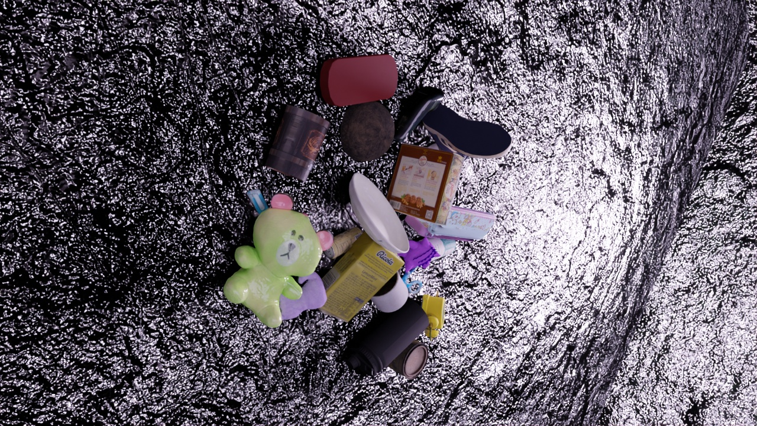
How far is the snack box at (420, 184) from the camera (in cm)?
112.5
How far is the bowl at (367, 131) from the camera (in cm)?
105.1
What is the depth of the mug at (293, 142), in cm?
93.5
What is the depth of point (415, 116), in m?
1.110
